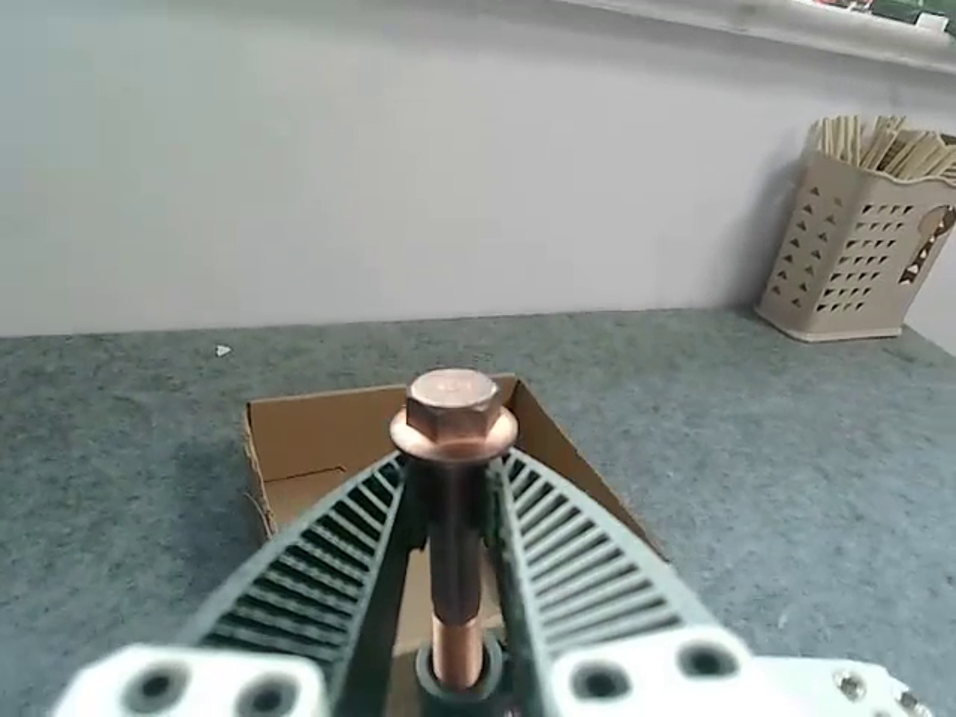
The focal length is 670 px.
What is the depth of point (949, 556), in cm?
39.7
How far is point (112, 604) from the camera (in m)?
0.283
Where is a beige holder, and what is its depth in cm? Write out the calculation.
Position in the image: (868, 232)
Endpoints: (828, 340), (886, 177)
Size in pixels = √((886 − 828)² + (340 − 177)²) = 173 px
Physical size ≈ 15.4 cm
Depth = focal length × physical size / size in pixels = 670 × 15.4 / 173 = 59.6 cm
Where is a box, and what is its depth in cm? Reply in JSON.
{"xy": [306, 441], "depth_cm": 35.4}
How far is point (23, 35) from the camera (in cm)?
35.8
